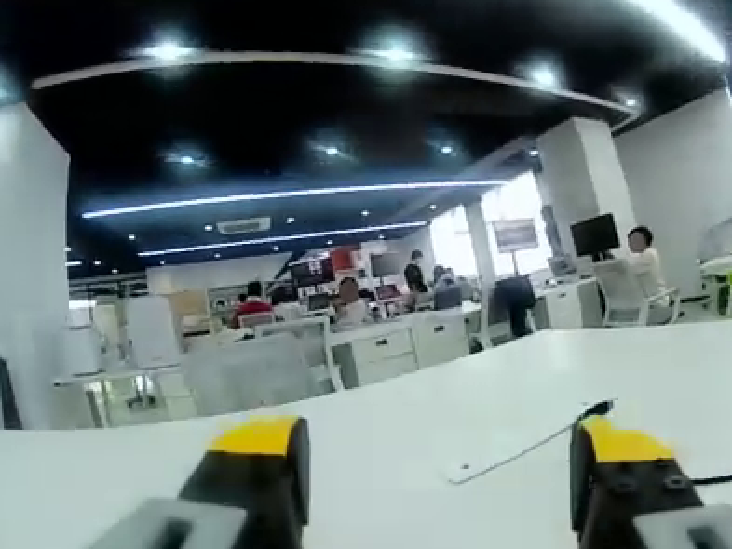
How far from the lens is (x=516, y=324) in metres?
2.492

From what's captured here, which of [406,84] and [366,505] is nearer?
[366,505]

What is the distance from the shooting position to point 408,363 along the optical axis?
8.129 ft

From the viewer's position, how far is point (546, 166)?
14.319 feet

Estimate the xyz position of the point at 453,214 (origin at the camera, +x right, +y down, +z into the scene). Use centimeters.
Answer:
(135.6, -92.2, 596.1)

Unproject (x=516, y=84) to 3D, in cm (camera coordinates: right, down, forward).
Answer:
(137.5, -177.3, 316.9)

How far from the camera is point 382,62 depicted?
8.798 feet

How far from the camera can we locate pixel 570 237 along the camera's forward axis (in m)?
4.213

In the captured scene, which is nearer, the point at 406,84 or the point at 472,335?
the point at 472,335

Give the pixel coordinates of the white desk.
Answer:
(86,501)

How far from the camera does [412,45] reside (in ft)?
9.307

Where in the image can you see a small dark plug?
(602, 412)

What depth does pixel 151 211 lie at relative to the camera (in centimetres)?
497.8

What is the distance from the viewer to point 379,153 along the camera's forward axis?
4.914 meters

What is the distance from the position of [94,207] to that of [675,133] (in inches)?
314.25

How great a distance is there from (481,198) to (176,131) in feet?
15.046

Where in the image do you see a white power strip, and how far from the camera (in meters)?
(524,445), 0.450 meters

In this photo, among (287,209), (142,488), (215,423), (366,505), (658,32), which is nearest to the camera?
(366,505)

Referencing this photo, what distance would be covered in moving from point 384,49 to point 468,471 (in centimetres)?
325.7

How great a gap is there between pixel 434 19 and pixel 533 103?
6.716 ft
